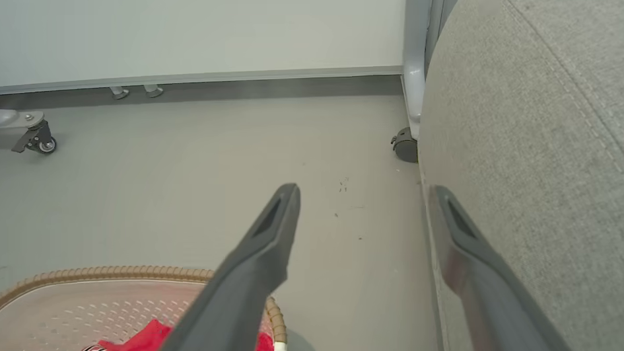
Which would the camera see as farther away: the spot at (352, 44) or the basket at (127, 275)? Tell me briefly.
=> Farther: the spot at (352, 44)
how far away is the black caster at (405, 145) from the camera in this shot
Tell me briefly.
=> 21.1 inches, roughly.
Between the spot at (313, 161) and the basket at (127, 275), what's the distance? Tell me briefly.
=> 13.3 inches
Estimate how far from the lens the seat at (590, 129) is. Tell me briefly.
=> Looks like 5.0 inches.
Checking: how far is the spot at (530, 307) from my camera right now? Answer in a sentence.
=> The depth is 2.4 inches.
